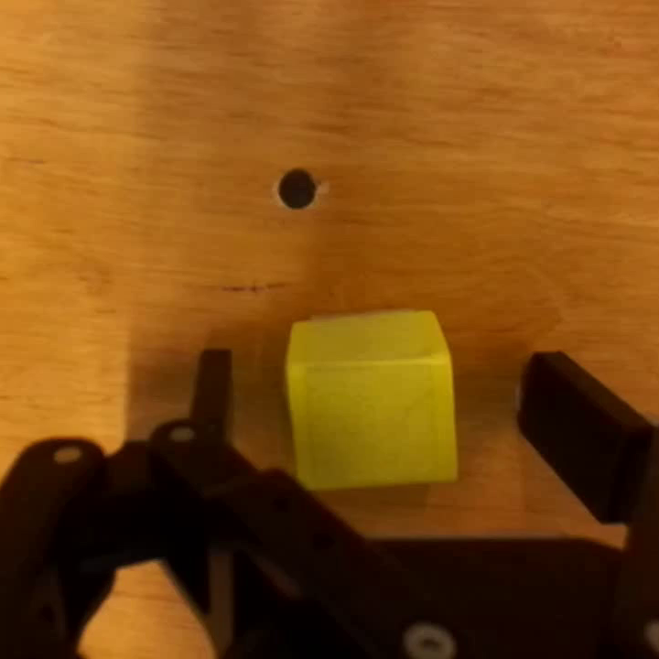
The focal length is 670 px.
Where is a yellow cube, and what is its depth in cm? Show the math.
Position in the image: (373, 413)
Endpoints: (365, 313), (376, 486)
Size in pixels = sqrt((376 - 365)**2 + (486 - 313)**2) = 173 px
True size ~ 4.2 cm
Depth = focal length * true size / size in pixels = 670 * 4.2 / 173 = 16.3 cm
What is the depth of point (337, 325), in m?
0.165
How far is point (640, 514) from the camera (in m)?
0.091
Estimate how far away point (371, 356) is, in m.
0.150
